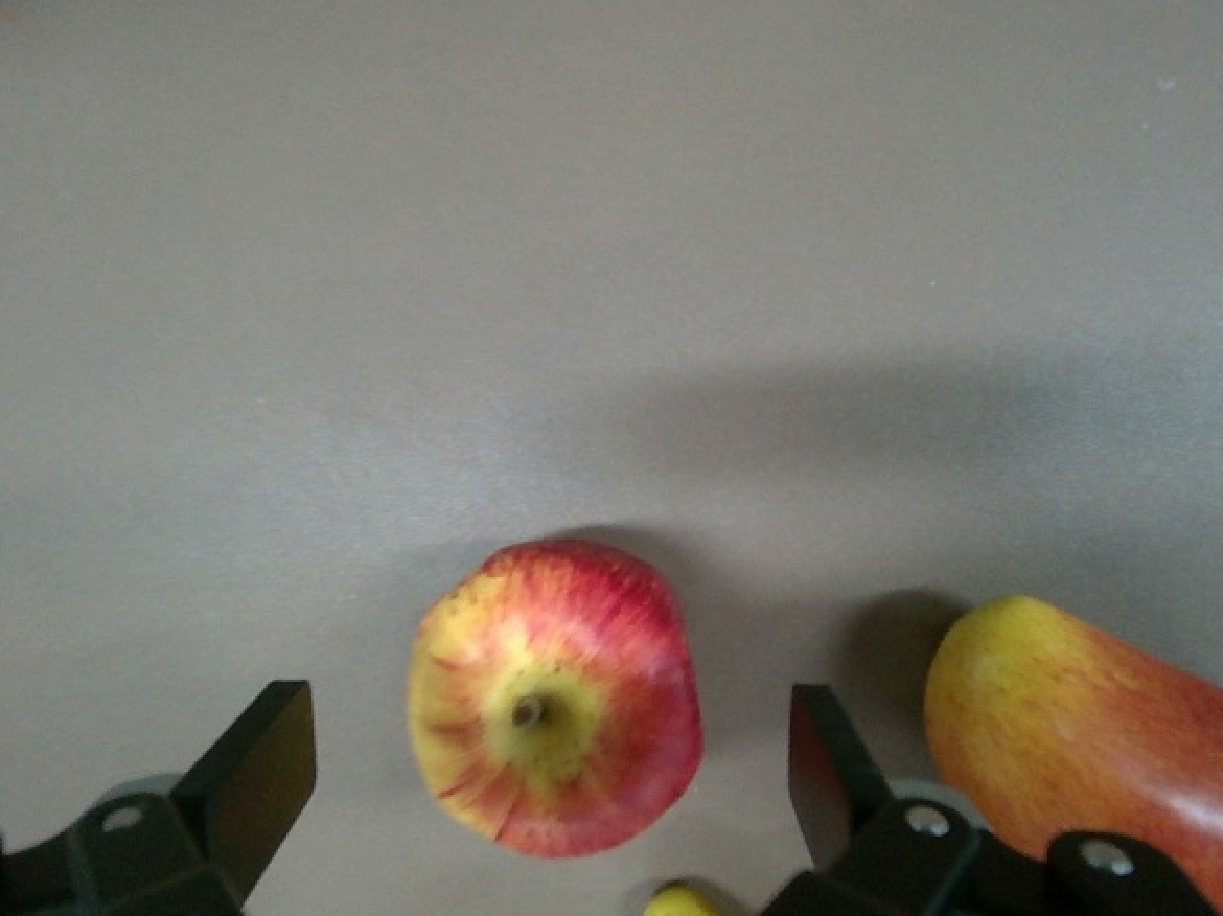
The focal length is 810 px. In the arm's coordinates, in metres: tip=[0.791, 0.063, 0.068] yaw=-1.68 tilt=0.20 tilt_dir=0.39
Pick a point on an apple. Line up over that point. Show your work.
Apple: pixel (557, 722)
Going straight down, the gripper lands at: (559, 715)
Error right in the picture ≈ 0.000 m
Error up in the picture ≈ -0.001 m
Picture right, in the arm's axes = (cos(yaw), sin(yaw)) = (cos(-1.68), sin(-1.68)) = (-0.109, -0.994)
Picture up, in the arm's axes = (-sin(yaw), cos(yaw)) = (0.994, -0.109)
Move = error right × picture right + error up × picture up = 0.000 × (-0.109, -0.994) + (-0.001) × (0.994, -0.109) = (-0.001, 0.000) m
New position = tip + move = (0.791, 0.063) + (-0.001, 0.000) = (0.790, 0.063) m
Distance to move = √((-0.001)² + 0.000²) = 0.001 m
Lined up before moving (within 0.02 m)? 0.001 < 0.02, so yes
